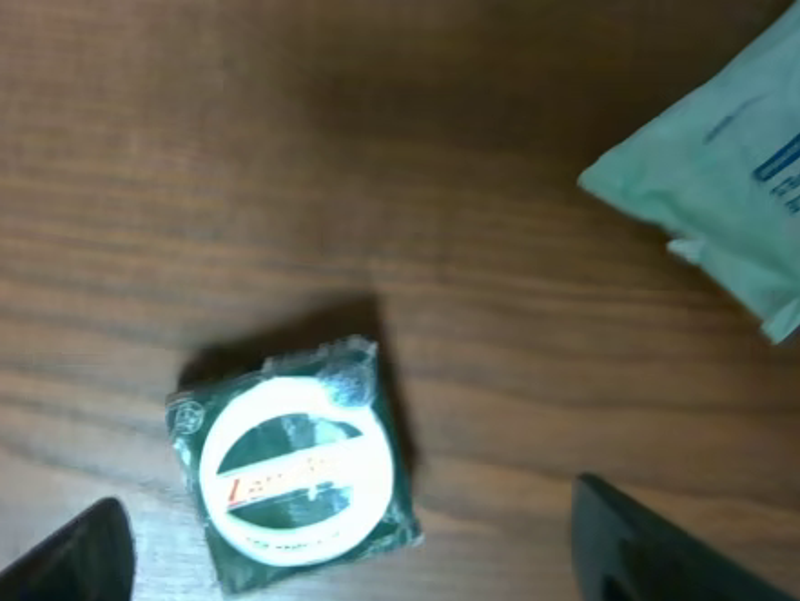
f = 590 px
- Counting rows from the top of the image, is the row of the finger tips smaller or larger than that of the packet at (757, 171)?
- Larger.
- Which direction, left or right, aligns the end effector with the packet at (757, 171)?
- Right.
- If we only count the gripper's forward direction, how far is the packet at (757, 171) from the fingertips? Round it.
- 0.10m.
